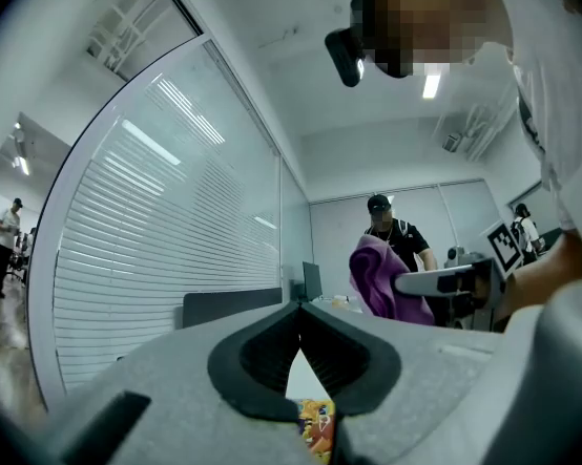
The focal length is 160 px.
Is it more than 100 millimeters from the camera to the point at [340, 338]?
No.
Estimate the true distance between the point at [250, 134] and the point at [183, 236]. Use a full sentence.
A string stretched from the point at [250, 134] to the point at [183, 236] would measure 947 millimeters.
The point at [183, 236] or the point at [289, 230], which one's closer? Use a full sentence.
Checking the point at [289, 230] against the point at [183, 236], the one with less depth is the point at [183, 236].
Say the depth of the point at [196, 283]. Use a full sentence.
Relative to the camera, the point at [196, 283] sits at a depth of 561 millimeters.
